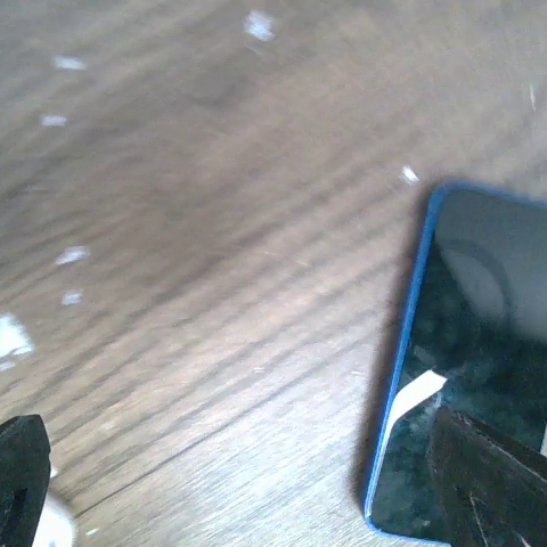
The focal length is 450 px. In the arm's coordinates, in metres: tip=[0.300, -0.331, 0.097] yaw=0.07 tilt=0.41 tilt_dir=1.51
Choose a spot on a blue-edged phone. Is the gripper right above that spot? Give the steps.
Blue-edged phone: pixel (500, 256)
Going straight down, the gripper lands at: (226, 356)
Error right in the picture: about 0.113 m
Error up in the picture: about 0.040 m
Picture right, in the arm's axes = (cos(yaw), sin(yaw)) = (cos(0.07), sin(0.07)) = (0.998, 0.070)
Picture up, in the arm's axes = (-sin(yaw), cos(yaw)) = (-0.070, 0.998)
Move = error right * picture right + error up * picture up = 0.113 * (0.998, 0.070) + 0.040 * (-0.070, 0.998) = (0.110, 0.048) m
Target = tip + move = (0.300, -0.331) + (0.110, 0.048) = (0.410, -0.283) m
Length of the move = sqrt(0.110^2 + 0.048^2) = 0.120 m
Lined up (within 0.02 m)? 0.120 >= 0.02, so no
